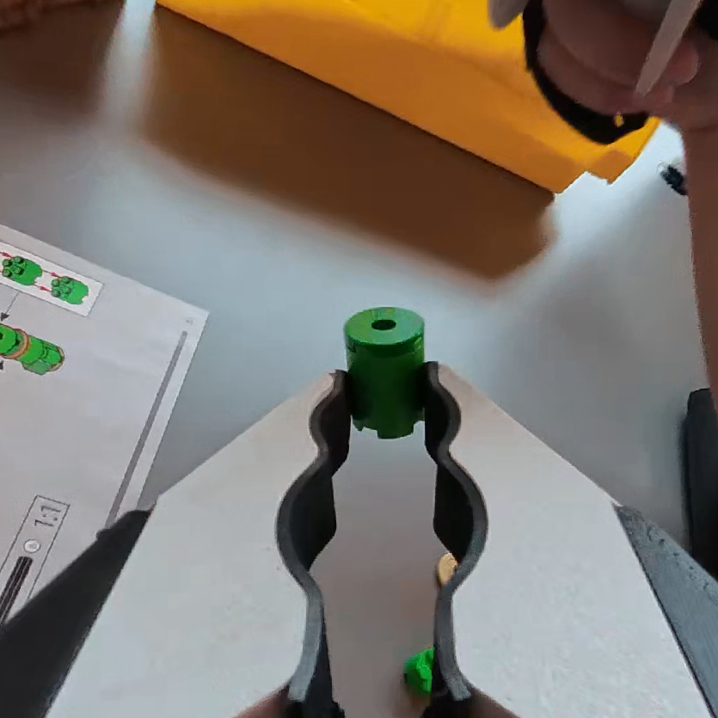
Prompt: Depth to the green round brick near column 384, row 371, please.
[1] 40.0 cm
[2] 69.3 cm
[3] 13.3 cm
[4] 23.1 cm
Response: 3

Prompt: How much farther from the viewer is the spot at column 251, row 248 than the spot at column 39, row 316?
[1] 9.6 cm
[2] 6.5 cm
Response: 2

Prompt: What's the depth to the grey table near column 550, row 326?
[1] 39.4 cm
[2] 65.6 cm
Response: 1

Prompt: What depth does the camera see the spot at column 209, row 291 at?
[1] 17.9 cm
[2] 30.1 cm
Response: 2

Prompt: Is the spot at column 535, row 326 less than 80 cm from the camera?
[1] No
[2] Yes
Response: 2

Prompt: Along the camera's optical axis, how much farther is the spot at column 659, row 171 than the spot at column 322, row 33?
[1] 35.6 cm
[2] 17.2 cm
Response: 2

Prompt: Measure the grey table near column 550, row 326 to the green round brick near column 384, row 371, straight line.
[1] 15.8 cm
[2] 28.2 cm
Response: 2

Prompt: what depth is the spot at column 240, row 392 at
[1] 18.1 cm
[2] 43.2 cm
[3] 11.7 cm
[4] 28.0 cm
Response: 4

